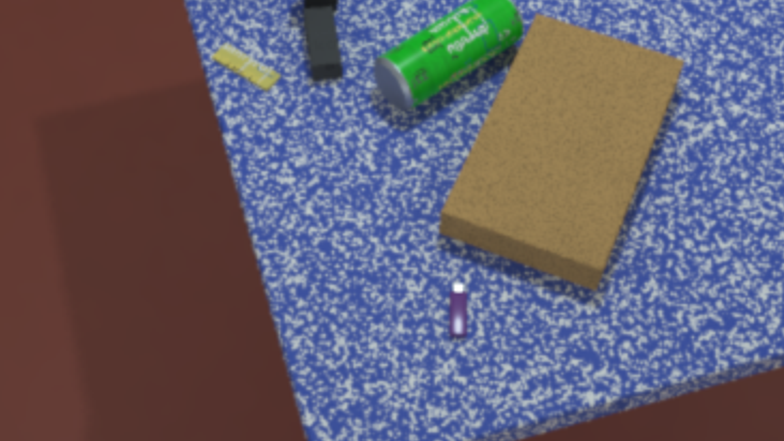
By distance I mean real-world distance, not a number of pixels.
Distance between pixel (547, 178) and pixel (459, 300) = 12.5 cm
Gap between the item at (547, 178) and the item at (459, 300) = 3.9 cm
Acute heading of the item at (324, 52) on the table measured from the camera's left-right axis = 81°
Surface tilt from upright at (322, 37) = 90°
